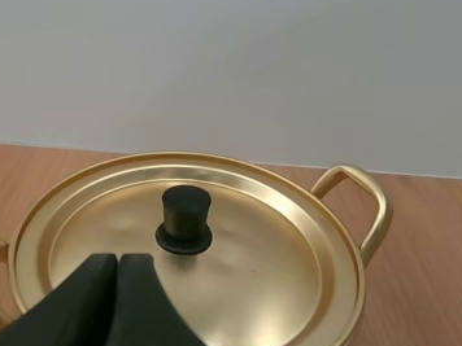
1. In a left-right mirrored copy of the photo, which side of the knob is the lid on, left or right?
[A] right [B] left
B
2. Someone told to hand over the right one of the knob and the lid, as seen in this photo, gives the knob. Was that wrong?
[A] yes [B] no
A
